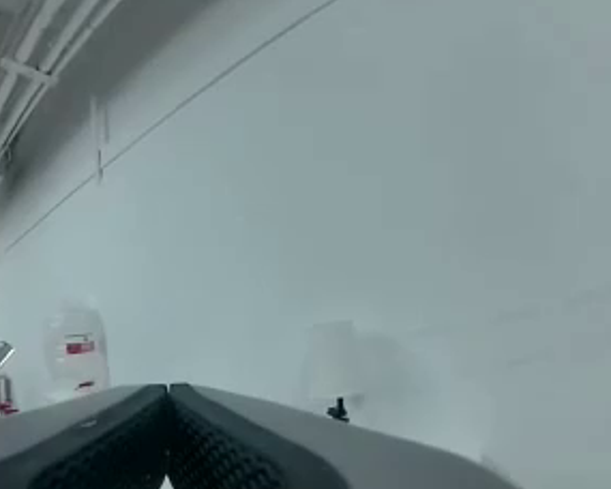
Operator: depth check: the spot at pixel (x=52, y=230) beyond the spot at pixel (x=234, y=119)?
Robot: yes
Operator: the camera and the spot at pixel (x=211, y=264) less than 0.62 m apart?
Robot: no
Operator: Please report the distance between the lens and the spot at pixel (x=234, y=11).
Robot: 1.35 m
